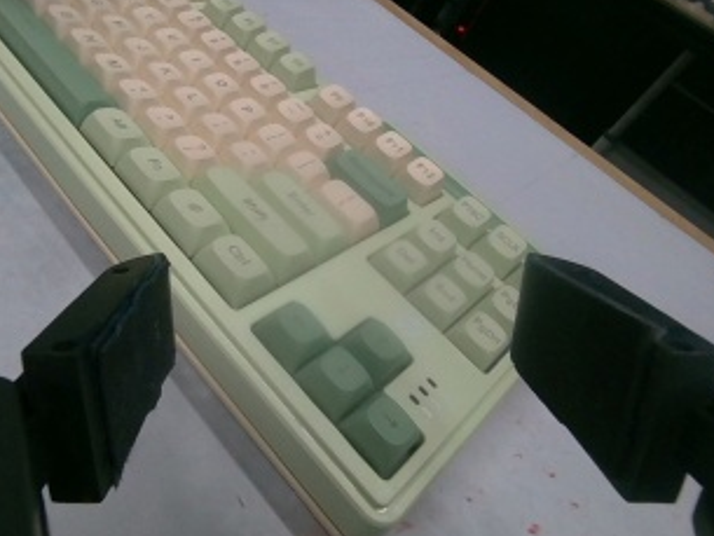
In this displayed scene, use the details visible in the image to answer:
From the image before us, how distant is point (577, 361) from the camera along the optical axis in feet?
0.29

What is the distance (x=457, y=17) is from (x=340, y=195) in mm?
1961

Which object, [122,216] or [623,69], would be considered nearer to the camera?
[122,216]

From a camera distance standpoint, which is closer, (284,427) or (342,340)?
(284,427)

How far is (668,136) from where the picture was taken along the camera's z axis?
148.9 centimetres

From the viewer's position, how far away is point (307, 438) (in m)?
0.14

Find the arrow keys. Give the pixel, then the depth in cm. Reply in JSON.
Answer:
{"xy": [340, 366], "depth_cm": 14.6}

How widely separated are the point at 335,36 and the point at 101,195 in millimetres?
291

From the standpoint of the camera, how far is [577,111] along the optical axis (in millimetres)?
1637

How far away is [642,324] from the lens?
0.250 ft

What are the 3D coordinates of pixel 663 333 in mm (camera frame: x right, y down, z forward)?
(42, 9, 74)

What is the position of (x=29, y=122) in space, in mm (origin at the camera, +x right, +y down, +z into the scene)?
(-120, -53, 174)

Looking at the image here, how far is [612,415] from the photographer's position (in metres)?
0.08

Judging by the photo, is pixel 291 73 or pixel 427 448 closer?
pixel 427 448

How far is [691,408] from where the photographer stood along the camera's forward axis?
7.4 cm

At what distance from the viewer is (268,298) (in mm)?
160

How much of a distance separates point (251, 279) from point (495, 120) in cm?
31.5

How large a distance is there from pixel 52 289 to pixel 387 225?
123mm
